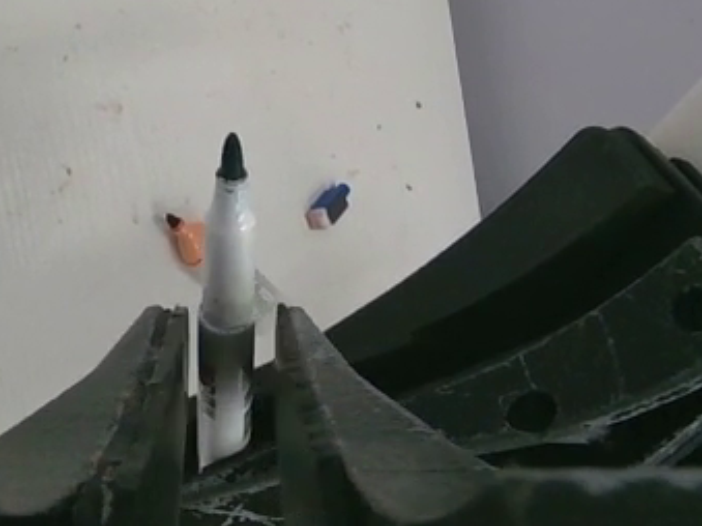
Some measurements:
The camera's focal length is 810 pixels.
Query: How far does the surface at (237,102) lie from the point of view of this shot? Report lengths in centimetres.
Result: 42.3 centimetres
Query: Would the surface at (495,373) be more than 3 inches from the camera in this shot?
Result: Yes
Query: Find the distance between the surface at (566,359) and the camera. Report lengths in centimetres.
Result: 15.6 centimetres
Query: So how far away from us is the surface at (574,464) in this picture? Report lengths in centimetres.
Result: 16.4 centimetres
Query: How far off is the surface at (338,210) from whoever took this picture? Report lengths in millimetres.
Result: 491 millimetres
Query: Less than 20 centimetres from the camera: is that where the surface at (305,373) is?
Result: Yes
